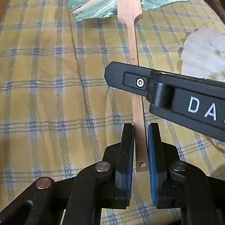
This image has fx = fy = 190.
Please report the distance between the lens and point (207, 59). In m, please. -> 0.257 metres
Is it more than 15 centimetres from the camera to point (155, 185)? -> No
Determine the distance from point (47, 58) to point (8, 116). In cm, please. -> 8.2 centimetres
